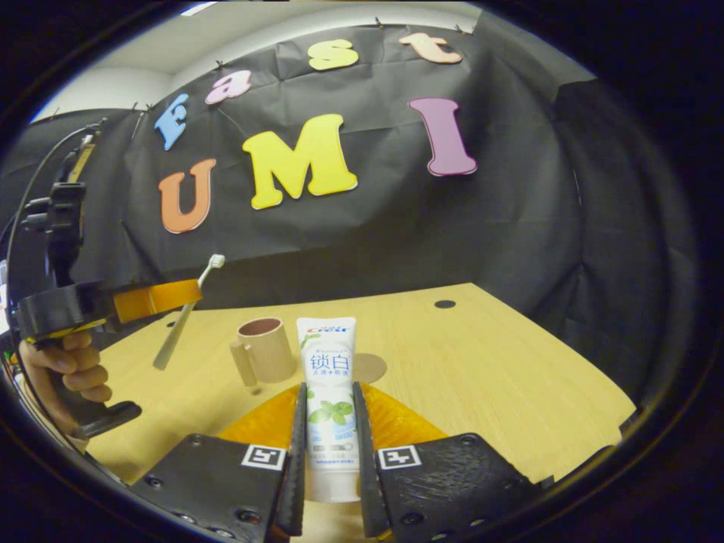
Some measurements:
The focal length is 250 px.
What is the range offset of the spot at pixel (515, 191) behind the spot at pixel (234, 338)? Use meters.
0.086
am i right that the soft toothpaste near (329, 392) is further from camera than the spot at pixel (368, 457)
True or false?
true
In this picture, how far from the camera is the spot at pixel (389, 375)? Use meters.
0.306
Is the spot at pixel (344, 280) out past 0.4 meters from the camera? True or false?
true
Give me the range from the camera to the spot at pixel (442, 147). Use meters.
0.572
